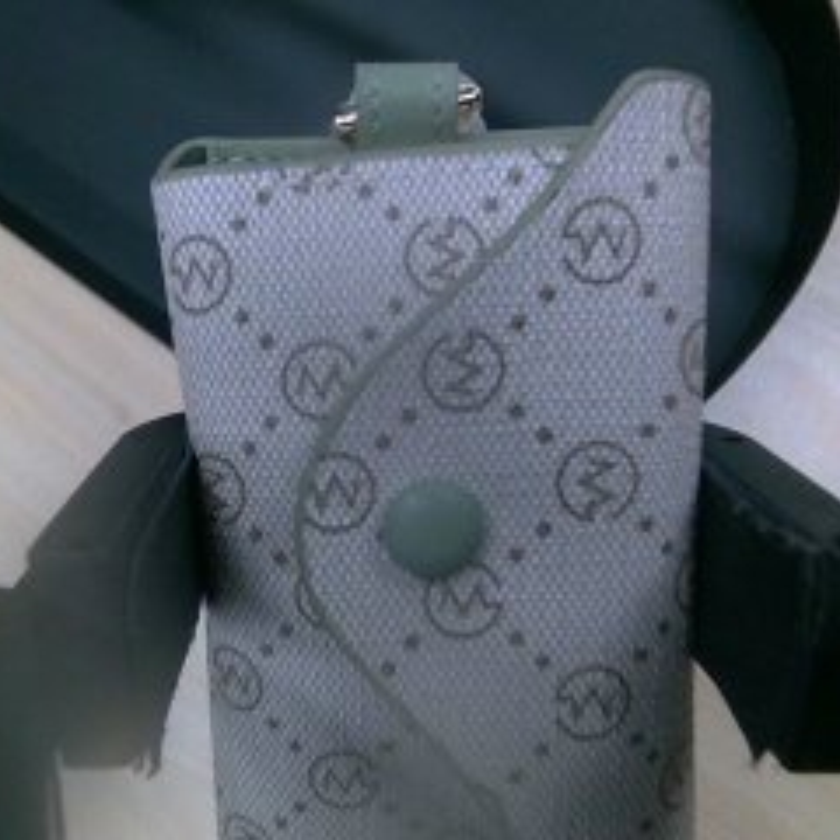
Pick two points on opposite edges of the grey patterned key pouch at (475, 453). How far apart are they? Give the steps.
True span ~ 5.4 cm
Endpoints: (197, 453), (698, 453)
Span in pixels = 698 - 197 = 501 px
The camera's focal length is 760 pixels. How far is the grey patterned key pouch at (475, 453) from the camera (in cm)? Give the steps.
Distance = focal length * true span / span in pixels = 760 * 5.4 / 501 = 8.2 cm
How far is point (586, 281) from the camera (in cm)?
7.4
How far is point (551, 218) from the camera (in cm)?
7.3
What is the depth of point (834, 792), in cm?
17.5
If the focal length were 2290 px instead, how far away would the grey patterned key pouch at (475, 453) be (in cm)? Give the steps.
Distance = focal length * true span / span in pixels = 2290 * 5.4 / 501 = 24.7 cm
